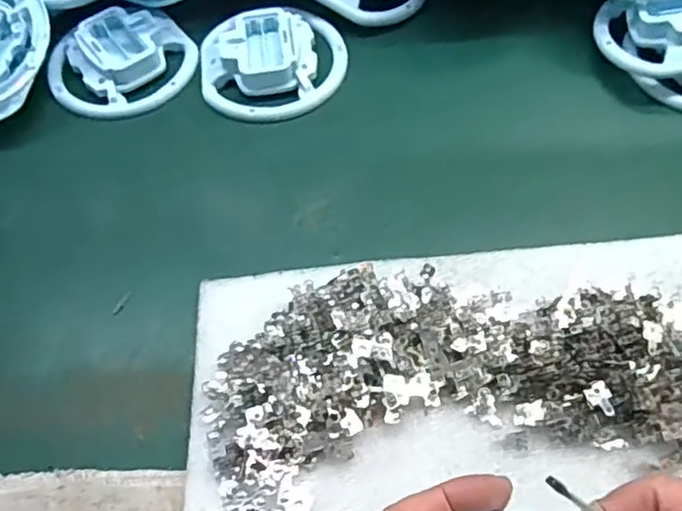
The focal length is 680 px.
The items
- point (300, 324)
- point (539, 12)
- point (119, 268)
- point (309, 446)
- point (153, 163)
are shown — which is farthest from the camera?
point (539, 12)

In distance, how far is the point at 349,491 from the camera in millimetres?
311

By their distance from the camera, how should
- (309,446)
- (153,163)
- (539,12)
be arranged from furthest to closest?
1. (539,12)
2. (153,163)
3. (309,446)

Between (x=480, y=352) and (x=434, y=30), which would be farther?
(x=434, y=30)

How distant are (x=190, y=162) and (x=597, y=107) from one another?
0.877 ft

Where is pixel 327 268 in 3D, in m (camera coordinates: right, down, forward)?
(-0.007, 0.008, 0.375)

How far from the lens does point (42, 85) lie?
19.23 inches

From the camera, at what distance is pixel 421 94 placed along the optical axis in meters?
0.47

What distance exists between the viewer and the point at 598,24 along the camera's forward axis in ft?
1.56

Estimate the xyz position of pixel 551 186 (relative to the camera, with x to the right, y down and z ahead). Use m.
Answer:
(0.133, -0.042, 0.429)

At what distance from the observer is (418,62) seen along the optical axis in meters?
0.48

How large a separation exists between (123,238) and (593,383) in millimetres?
277

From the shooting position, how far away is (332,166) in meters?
0.43

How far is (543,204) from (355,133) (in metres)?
0.13

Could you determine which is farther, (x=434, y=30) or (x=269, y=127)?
(x=434, y=30)

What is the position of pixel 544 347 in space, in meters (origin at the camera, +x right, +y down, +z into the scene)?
(0.103, 0.047, 0.337)

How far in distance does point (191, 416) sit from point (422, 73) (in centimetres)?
28.2

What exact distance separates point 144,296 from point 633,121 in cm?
32.4

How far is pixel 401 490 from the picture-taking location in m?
0.31

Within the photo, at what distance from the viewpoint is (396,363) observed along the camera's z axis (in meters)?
0.34

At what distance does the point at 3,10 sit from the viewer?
1.549 ft

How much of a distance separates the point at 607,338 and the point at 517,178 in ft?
0.44

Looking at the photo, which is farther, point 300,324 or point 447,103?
point 447,103
